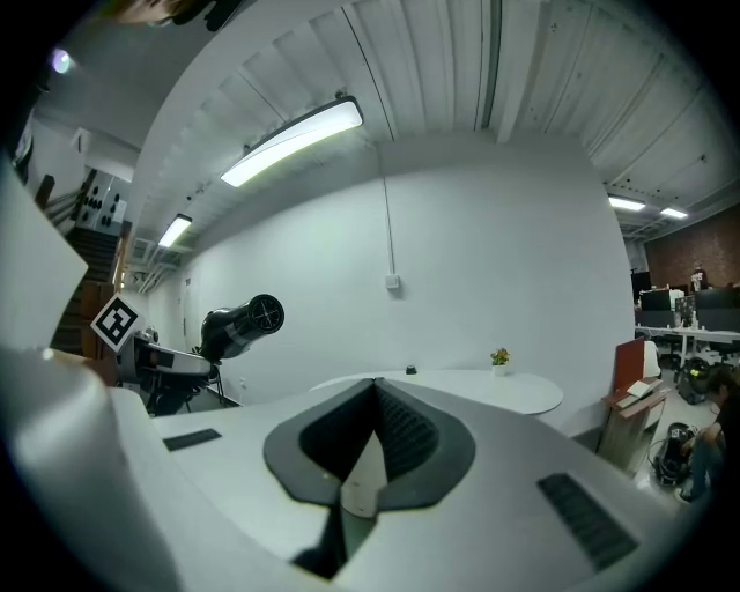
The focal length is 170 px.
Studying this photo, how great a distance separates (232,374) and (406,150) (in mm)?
2810

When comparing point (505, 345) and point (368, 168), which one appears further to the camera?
point (368, 168)

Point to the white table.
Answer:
[509, 391]

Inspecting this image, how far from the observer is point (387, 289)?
1.12 metres

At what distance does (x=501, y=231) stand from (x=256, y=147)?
1665 millimetres

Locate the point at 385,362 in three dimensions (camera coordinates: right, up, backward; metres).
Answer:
(0.088, -0.441, -1.078)

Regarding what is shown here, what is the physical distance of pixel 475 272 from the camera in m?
0.96

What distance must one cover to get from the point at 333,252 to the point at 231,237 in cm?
155.8

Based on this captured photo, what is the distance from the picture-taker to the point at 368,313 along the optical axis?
1142 millimetres

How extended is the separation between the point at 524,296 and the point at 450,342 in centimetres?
53.6

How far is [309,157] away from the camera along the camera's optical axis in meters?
1.33

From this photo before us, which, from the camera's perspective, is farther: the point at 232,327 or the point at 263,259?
the point at 263,259

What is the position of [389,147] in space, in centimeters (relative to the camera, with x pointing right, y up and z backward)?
(14.4, 123.0, -121.3)

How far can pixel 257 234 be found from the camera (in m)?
1.58

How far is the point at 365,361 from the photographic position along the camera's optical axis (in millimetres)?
1119

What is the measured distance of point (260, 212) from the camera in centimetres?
160.7

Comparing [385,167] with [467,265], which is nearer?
[467,265]

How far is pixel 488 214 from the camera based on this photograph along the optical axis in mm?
955
